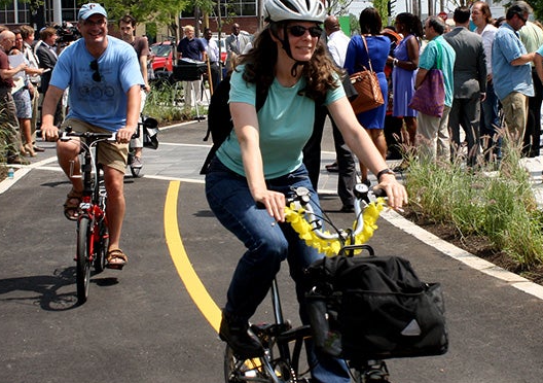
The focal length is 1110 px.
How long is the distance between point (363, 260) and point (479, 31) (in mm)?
11532

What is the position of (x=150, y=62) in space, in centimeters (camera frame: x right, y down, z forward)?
(-377, -404, 3470)

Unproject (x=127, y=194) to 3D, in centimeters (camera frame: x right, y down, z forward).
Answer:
(-171, 3, 1322)

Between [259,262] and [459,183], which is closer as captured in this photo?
[259,262]

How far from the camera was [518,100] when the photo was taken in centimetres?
1345

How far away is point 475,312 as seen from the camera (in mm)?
7368

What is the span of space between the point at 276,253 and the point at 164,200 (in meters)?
8.00

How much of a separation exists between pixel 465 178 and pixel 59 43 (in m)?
11.7

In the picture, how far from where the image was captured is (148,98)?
23.9m

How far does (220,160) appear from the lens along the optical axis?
5083 mm

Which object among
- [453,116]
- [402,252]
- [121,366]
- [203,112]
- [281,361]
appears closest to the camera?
[281,361]

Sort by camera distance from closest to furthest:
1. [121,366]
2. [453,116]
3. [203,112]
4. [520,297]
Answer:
1. [121,366]
2. [520,297]
3. [453,116]
4. [203,112]

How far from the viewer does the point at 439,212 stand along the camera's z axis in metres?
10.6

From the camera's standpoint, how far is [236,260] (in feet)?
29.9

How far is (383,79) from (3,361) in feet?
24.1

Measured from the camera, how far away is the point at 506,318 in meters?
7.19

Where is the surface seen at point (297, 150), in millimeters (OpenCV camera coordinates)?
(119, -185, 5038)

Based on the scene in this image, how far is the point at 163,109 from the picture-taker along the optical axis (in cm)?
2382

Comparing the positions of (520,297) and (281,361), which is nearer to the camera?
(281,361)

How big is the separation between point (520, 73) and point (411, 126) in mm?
1849

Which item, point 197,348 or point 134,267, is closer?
point 197,348

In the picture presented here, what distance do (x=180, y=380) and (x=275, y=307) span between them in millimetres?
1347

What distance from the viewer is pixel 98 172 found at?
8.50 m
